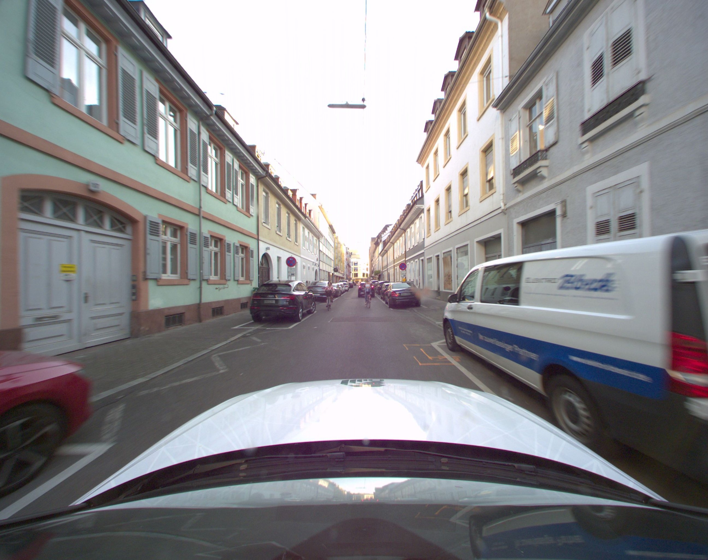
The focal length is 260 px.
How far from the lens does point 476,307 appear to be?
4.28m

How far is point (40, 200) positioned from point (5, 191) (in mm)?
778

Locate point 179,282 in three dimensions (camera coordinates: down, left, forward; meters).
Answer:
(0.13, 5.95, 8.80)

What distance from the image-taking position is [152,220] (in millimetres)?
7624

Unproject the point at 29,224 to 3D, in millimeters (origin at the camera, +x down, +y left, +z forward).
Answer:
(-993, 6217, 4995)

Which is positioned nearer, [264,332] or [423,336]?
[423,336]

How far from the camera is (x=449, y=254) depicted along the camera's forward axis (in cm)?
1764

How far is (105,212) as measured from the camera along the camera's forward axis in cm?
651

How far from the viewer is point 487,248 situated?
40.8ft

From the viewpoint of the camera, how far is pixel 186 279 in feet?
30.1

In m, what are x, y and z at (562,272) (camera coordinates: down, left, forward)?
(-0.06, -1.97, 2.56)

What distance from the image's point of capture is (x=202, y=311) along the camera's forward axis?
9933 mm

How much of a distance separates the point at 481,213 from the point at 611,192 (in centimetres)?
638

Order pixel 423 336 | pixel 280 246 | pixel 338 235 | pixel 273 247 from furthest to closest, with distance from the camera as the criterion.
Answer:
pixel 338 235
pixel 280 246
pixel 273 247
pixel 423 336

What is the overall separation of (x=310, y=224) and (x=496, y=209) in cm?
2177

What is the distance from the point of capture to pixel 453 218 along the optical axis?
51.4ft

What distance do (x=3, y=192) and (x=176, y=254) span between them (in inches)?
186

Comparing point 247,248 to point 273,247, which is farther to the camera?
point 273,247

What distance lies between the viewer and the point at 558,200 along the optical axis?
24.2 feet

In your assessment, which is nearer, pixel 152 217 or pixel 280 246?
pixel 152 217

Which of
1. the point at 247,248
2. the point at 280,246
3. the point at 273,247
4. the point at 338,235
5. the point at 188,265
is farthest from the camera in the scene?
the point at 338,235

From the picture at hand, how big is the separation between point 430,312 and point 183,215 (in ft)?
36.1

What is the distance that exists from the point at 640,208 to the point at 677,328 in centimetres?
535
